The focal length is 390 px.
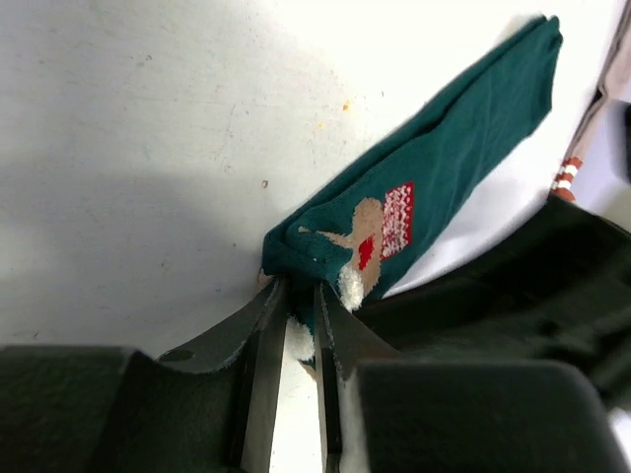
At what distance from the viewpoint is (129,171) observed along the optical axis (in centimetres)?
9.5

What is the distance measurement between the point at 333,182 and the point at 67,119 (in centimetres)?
9.4

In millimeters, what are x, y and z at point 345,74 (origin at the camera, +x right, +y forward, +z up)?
(11, 135, 58)

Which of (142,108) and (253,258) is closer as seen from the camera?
(142,108)

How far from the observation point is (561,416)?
0.031 metres

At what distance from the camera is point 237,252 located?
0.132 meters

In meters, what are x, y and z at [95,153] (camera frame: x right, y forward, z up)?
(-0.050, 0.087, 0.020)

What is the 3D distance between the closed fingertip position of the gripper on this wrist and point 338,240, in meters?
0.023

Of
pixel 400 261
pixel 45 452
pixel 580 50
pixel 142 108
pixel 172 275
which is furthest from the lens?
pixel 580 50

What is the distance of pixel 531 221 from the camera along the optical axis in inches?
7.16

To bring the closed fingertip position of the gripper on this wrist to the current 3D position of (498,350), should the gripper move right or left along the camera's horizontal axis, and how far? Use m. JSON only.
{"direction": "right", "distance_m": 0.077}

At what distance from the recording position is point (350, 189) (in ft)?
0.499

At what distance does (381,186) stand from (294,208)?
0.138ft

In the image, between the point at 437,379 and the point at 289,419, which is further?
the point at 289,419

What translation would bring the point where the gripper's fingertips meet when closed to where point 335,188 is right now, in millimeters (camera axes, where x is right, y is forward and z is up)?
(15, 5, 38)

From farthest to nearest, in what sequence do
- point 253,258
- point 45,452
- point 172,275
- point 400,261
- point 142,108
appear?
point 400,261
point 253,258
point 172,275
point 142,108
point 45,452

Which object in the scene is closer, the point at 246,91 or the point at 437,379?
the point at 437,379

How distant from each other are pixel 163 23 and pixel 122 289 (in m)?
0.069

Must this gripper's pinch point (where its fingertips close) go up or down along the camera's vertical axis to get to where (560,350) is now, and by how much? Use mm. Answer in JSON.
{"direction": "down", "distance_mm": 24}

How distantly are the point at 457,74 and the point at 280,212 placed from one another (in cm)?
12.3

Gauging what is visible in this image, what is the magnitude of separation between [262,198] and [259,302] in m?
0.037

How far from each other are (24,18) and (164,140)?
3.5 cm

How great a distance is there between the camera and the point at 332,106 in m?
0.137

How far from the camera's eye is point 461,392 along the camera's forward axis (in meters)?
0.032

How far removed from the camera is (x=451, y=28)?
0.171 metres

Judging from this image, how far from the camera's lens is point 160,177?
10.1cm

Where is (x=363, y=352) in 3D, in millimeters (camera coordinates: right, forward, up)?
(10, 78, -23)
